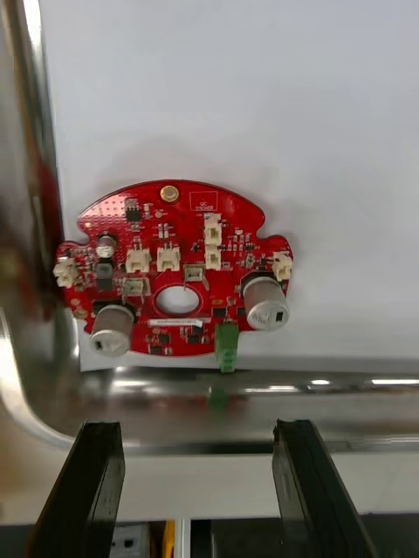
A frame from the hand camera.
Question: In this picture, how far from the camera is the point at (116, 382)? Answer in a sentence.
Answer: That's 16.9 cm.

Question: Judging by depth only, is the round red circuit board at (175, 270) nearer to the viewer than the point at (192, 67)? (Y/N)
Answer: N

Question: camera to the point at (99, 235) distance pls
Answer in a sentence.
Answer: The camera is 12.5 cm from the point at (99, 235).

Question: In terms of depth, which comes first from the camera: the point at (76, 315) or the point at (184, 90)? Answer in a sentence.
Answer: The closer one is the point at (184, 90).

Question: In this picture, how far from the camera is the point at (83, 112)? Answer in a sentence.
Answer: The point at (83, 112) sits about 11.6 cm away.

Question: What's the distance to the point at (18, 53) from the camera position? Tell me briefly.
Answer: 10.4 cm, roughly.

